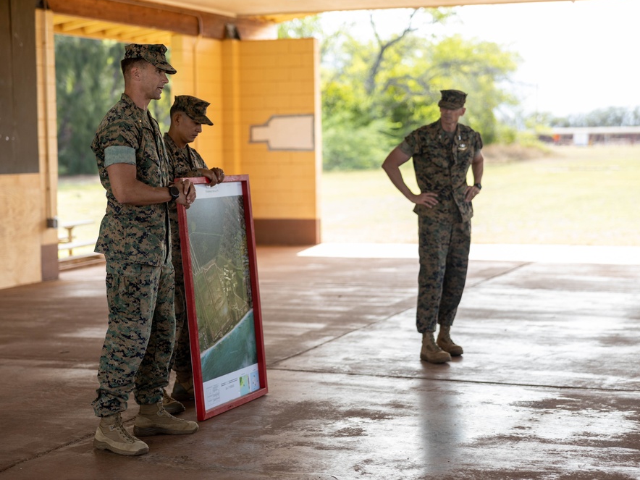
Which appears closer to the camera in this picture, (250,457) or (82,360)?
(250,457)

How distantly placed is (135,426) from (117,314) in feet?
2.24

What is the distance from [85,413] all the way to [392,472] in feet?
6.20

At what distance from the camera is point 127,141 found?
4242mm

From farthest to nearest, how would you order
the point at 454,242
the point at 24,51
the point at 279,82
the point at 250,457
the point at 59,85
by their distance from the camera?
1. the point at 59,85
2. the point at 279,82
3. the point at 24,51
4. the point at 454,242
5. the point at 250,457

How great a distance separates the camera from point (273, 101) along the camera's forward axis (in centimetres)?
1432

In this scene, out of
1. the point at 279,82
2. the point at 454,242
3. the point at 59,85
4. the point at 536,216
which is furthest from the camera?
the point at 59,85

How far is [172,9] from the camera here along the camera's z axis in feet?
42.5

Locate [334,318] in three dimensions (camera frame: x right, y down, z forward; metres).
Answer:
(0.13, 0.67, 7.99)

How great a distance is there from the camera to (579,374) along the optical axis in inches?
231

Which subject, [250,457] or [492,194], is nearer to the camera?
[250,457]

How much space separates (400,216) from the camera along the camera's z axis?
2254cm

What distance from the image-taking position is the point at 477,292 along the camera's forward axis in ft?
30.9

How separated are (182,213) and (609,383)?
2.77 metres

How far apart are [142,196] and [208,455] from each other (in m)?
1.23

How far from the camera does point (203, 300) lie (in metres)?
4.98

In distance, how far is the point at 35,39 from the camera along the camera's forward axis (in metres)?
10.6

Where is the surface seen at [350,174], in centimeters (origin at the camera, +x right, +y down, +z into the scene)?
(83, -179, 2563)

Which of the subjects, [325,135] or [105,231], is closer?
[105,231]

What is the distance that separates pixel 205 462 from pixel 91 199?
21.2 metres

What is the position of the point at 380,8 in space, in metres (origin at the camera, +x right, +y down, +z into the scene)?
(0.84, -3.24, 13.21)

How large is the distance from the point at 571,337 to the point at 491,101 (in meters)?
17.5

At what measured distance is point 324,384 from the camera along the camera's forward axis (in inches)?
224
